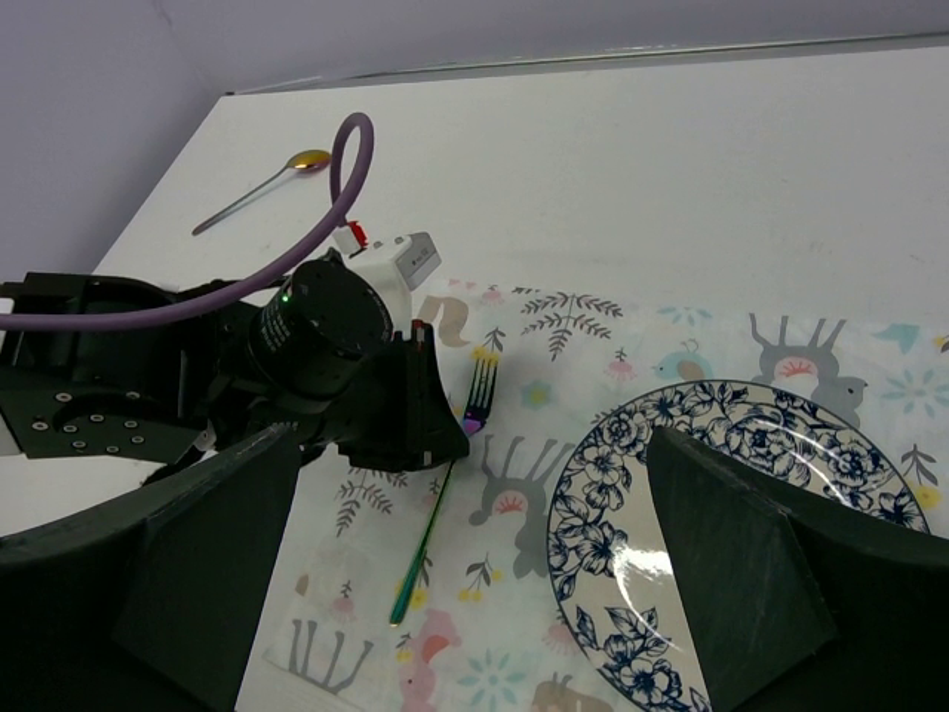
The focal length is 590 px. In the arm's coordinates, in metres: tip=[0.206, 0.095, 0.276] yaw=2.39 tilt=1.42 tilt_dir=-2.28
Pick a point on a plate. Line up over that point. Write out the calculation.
Plate: at (623, 527)
Spot straight below the gripper: (612, 601)
Gap right in the picture: about 0.013 m
Gap up in the picture: about 0.046 m
Picture right, in the arm's axes = (cos(yaw), sin(yaw)) = (cos(2.39), sin(2.39)) = (-0.731, 0.683)
Picture up, in the arm's axes = (-sin(yaw), cos(yaw)) = (-0.683, -0.731)
Move = gap right * picture right + gap up * picture up = 0.013 * (-0.731, 0.683) + 0.046 * (-0.683, -0.731) = (-0.041, -0.025) m
New position = tip + move = (0.206, 0.095) + (-0.041, -0.025) = (0.165, 0.070) m
Length of the move = sqrt((-0.041)^2 + (-0.025)^2) = 0.048 m
Lined up already (within 0.02 m)? 0.048 >= 0.02, so no
